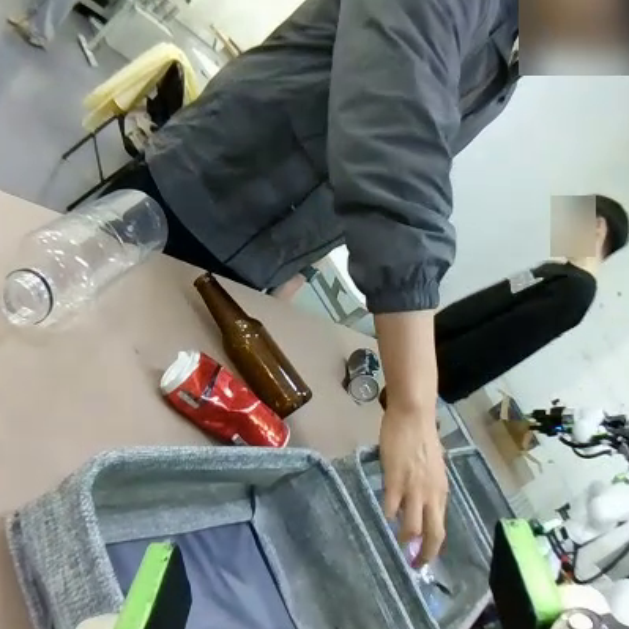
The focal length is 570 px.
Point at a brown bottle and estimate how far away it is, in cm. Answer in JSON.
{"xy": [270, 374], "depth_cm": 62.2}
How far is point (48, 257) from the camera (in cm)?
38.6
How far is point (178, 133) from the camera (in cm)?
70.1
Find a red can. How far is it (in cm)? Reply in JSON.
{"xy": [200, 388], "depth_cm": 49.8}
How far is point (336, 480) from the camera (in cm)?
49.1
